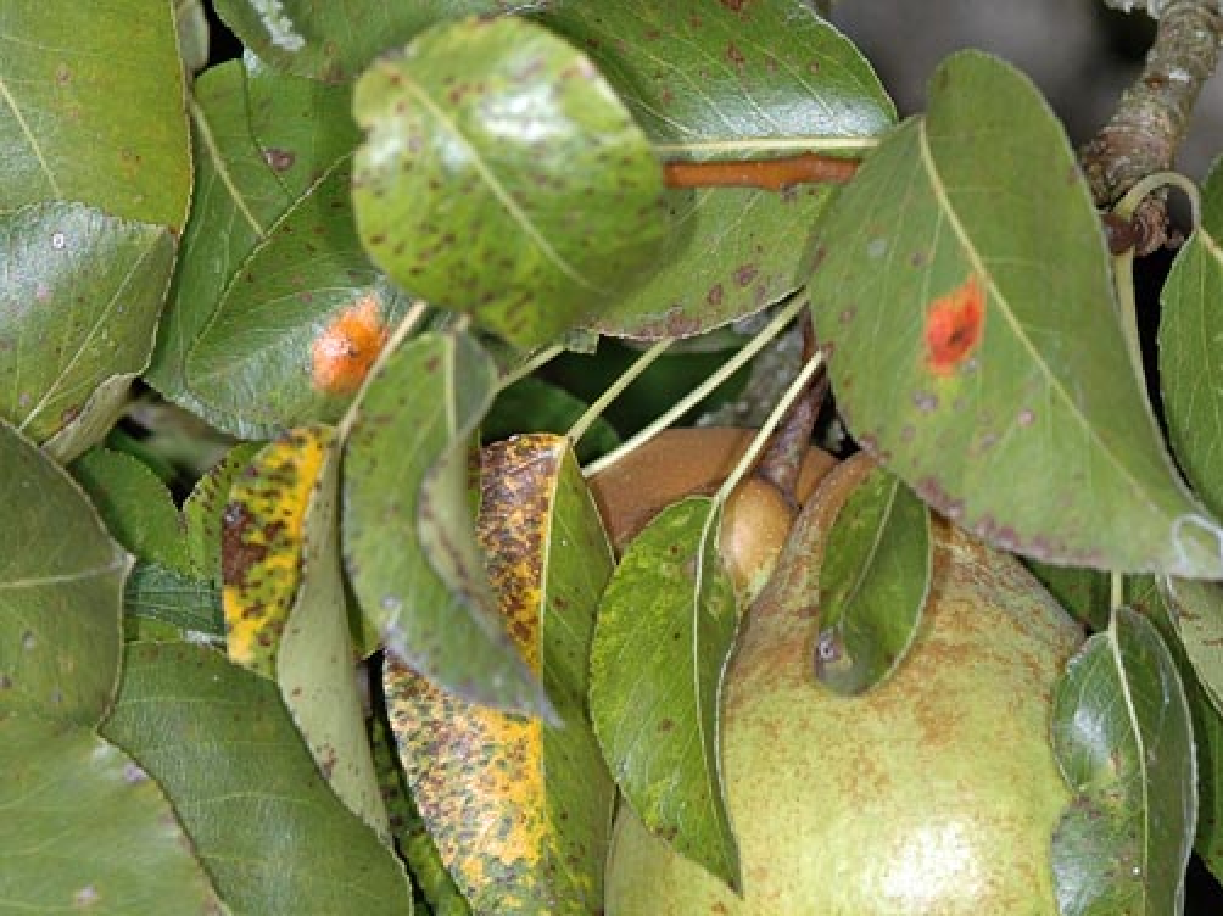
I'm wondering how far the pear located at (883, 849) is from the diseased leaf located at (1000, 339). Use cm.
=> 6.9
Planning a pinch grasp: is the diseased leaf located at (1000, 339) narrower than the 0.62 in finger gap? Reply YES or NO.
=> NO.
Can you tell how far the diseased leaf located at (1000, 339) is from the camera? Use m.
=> 0.397
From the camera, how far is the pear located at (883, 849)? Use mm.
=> 418
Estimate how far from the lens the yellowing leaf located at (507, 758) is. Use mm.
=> 448
